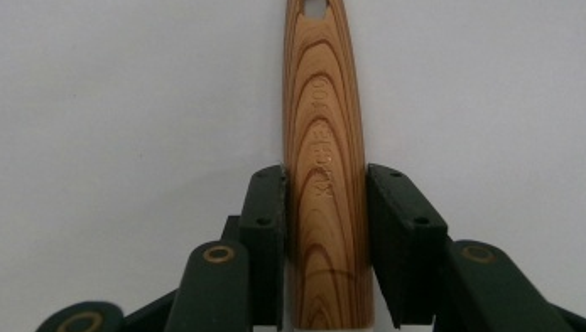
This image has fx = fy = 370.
Question: distance from pixel (92, 95) to pixel (225, 171)? In m, please.
Answer: The distance is about 0.054 meters.

Question: distance from pixel (542, 7) to pixel (583, 187)? In m, please.
Answer: The distance is about 0.069 meters.

Question: distance from pixel (402, 187) to pixel (34, 189)? In m, please.
Answer: The distance is about 0.112 meters.

Question: What is the depth value of pixel (164, 144)? In m, please.
Answer: It's about 0.120 meters away.

Question: Please report the distance between the lens and pixel (34, 189). In m, please.
Answer: The depth is 0.115 meters.

Question: please estimate depth for pixel (583, 187)
In m, please.
Answer: Approximately 0.121 meters.

Question: Which one's nearer, pixel (542, 7) or pixel (402, 187)?
Answer: Pixel (402, 187) is closer to the camera.

Question: Guess how far pixel (92, 95) is from the lens. In m, please.
Answer: Close to 0.124 meters.

